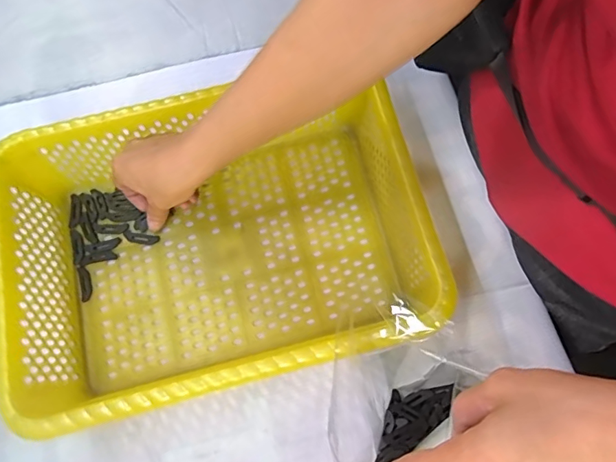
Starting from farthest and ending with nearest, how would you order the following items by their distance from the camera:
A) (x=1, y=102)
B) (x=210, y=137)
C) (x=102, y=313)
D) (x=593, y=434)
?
(x=1, y=102), (x=102, y=313), (x=210, y=137), (x=593, y=434)

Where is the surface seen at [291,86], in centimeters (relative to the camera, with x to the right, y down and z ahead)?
(-1.1, -10.1, 33.3)

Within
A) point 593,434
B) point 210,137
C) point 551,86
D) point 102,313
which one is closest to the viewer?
point 593,434

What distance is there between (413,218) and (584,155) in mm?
135

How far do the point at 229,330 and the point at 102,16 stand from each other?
1.323ft

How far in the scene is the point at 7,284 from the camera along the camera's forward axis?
1.293ft

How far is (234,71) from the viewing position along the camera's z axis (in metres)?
0.559

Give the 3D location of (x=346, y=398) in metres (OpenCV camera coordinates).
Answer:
(0.036, 0.154, 0.431)

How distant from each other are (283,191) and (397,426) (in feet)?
0.818

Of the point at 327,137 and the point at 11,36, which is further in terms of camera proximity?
the point at 11,36

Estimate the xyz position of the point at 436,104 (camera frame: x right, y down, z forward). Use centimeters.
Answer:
(13.9, -13.7, 50.6)

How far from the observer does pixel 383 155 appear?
1.422 ft

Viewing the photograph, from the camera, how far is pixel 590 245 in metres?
0.340

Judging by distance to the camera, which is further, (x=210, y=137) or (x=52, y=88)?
(x=52, y=88)

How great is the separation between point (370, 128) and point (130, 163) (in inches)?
8.62

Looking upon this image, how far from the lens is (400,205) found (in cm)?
41.7

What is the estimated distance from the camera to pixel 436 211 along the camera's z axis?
1.545ft

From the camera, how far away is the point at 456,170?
482 mm

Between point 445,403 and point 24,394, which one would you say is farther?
point 445,403

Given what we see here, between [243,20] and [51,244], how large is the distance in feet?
1.057

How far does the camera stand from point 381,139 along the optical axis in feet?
1.411

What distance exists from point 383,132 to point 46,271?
331 millimetres

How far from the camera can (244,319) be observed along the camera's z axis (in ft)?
1.490
